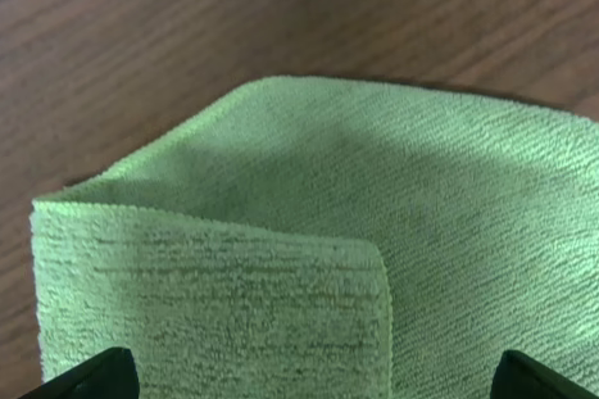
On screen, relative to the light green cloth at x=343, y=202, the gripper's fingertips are lower.
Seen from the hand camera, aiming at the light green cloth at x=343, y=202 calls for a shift up.
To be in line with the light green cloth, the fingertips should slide 1.1 centimeters to the right.
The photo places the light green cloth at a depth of 13.9 centimeters.
